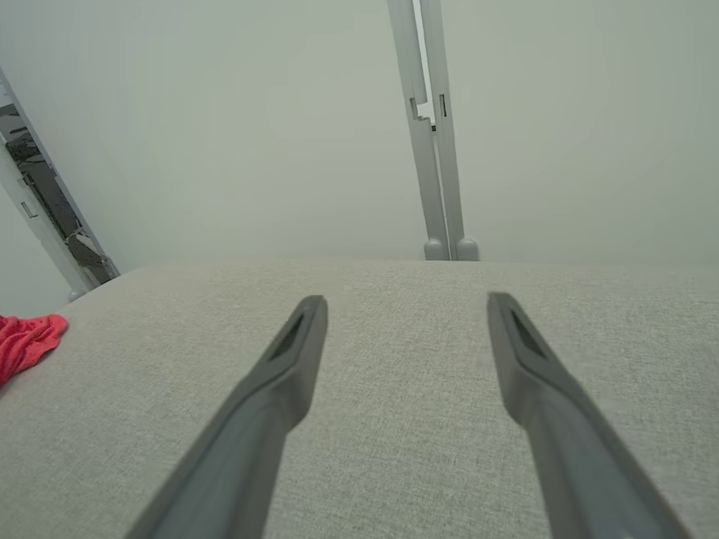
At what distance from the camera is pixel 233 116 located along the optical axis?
84.0 cm

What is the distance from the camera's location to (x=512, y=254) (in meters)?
0.750

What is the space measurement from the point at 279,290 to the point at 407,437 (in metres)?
0.265

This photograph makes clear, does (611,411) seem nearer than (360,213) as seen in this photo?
Yes

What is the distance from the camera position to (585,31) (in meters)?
0.534

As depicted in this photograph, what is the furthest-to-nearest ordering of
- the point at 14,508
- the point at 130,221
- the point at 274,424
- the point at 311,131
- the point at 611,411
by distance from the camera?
the point at 130,221, the point at 311,131, the point at 14,508, the point at 611,411, the point at 274,424

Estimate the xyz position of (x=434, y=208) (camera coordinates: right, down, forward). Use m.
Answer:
(0.146, -0.119, 0.771)

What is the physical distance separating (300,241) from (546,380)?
883mm

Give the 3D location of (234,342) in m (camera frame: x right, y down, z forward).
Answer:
(-0.117, 0.069, 0.390)

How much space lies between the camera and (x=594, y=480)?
6.0 centimetres

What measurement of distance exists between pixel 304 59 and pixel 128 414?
62.9 centimetres

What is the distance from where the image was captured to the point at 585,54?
547 mm

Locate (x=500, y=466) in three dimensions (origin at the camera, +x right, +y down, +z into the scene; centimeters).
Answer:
(7.9, 11.0, 21.8)

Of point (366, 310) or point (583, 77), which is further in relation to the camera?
point (583, 77)

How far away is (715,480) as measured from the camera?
0.595 feet

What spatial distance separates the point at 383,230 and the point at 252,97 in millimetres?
364

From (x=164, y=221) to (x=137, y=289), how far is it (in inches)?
21.89

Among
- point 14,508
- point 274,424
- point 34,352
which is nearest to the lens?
point 274,424

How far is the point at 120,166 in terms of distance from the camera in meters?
1.034

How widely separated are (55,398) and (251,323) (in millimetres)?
186

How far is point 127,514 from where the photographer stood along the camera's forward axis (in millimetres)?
257

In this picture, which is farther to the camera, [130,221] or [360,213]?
[130,221]

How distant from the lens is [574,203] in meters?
0.654
